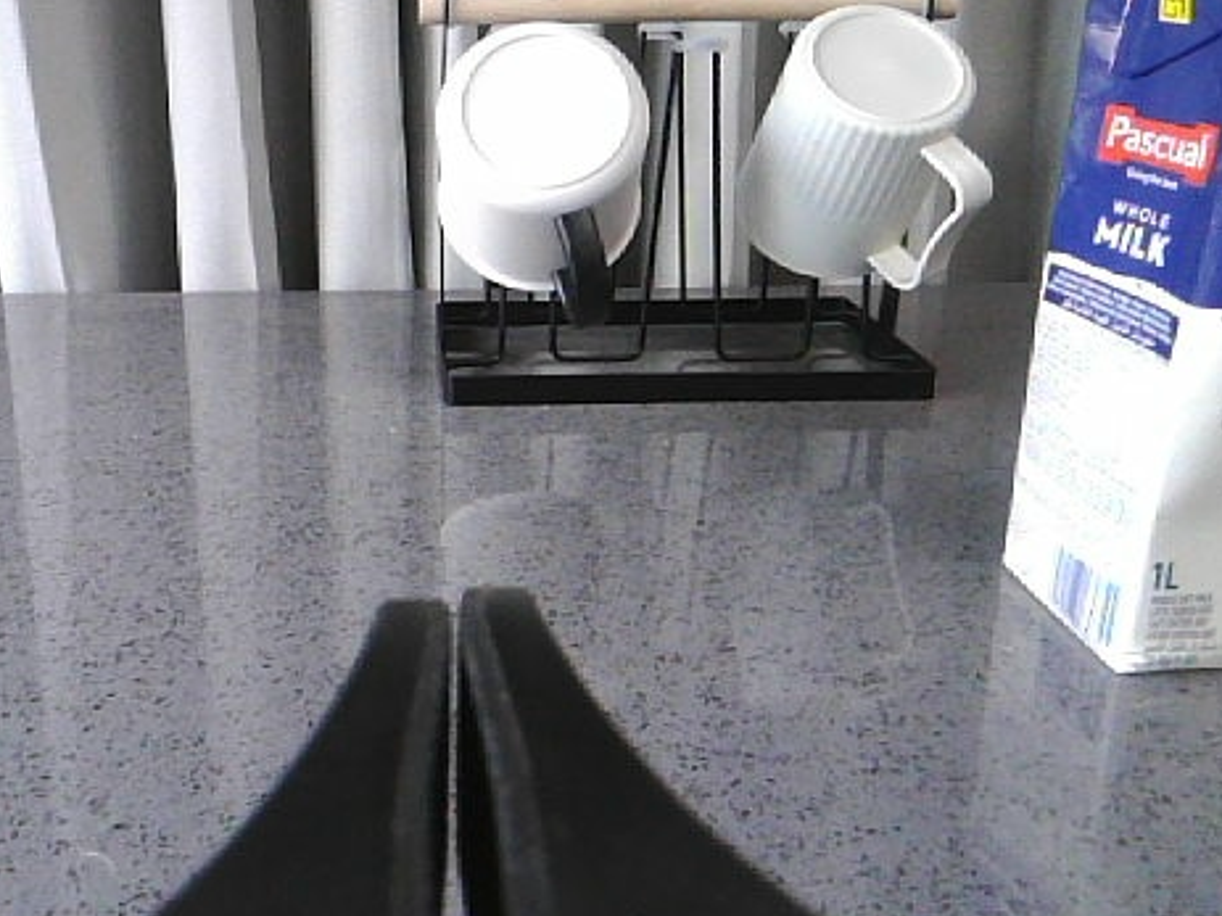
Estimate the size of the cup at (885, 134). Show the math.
True span ≈ 11.3 cm
Opposite edges: (826, 275), (931, 27)
Span in pixels = √((931 − 826)² + (275 − 27)²) = 269 px
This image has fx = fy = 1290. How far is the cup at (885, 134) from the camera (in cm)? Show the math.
Distance = focal length × true span / span in pixels = 1290 × 11.3 / 269 = 54.2 cm
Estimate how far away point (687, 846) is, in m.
0.074
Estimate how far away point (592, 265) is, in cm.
51.3
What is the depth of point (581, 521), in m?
0.460
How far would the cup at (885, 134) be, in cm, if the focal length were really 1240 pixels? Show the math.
Distance = focal length × true span / span in pixels = 1240 × 11.3 / 269 = 52.1 cm
